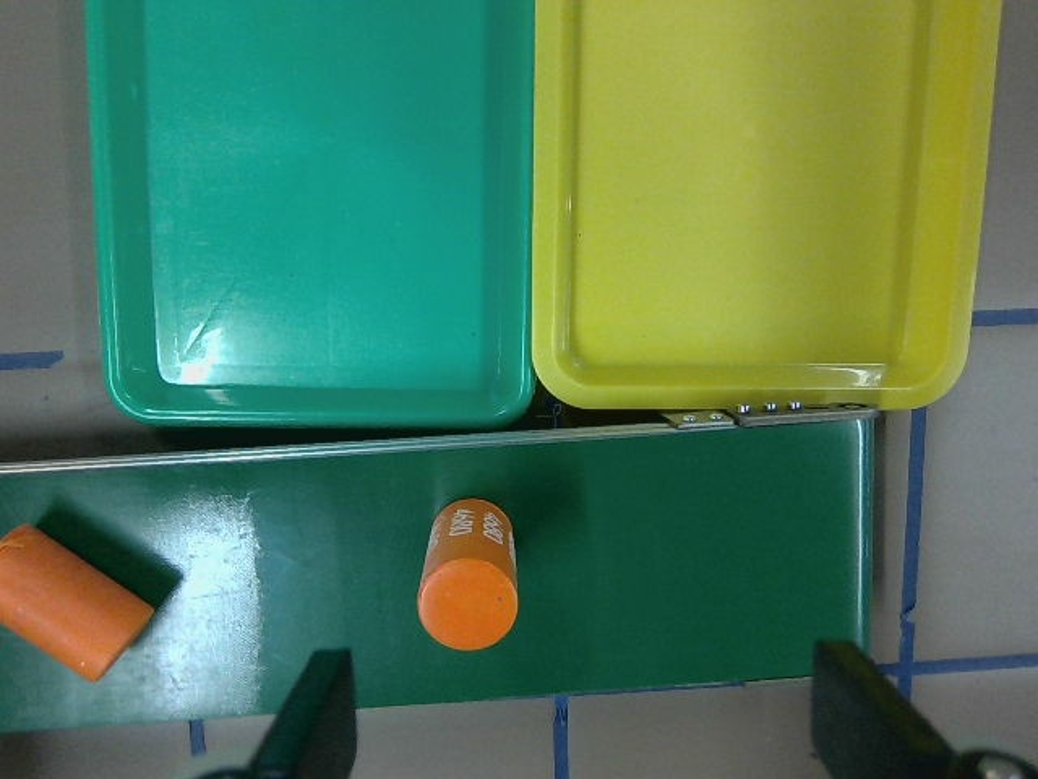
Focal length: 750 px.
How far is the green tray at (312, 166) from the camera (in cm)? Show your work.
Actual size ≈ 24.9 cm
Edge pixels: (96, 213), (529, 213)
Size in the image = 529 − 96 = 433 px
Depth = focal length × actual size / size in the image = 750 × 24.9 / 433 = 43.1 cm
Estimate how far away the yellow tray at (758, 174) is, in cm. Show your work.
Actual size ≈ 26.3 cm
Edge pixels: (536, 204), (982, 204)
Size in the image = 982 − 536 = 446 px
Depth = focal length × actual size / size in the image = 750 × 26.3 / 446 = 44.2 cm
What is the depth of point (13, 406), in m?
0.466
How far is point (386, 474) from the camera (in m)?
0.410
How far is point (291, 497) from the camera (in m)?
0.410
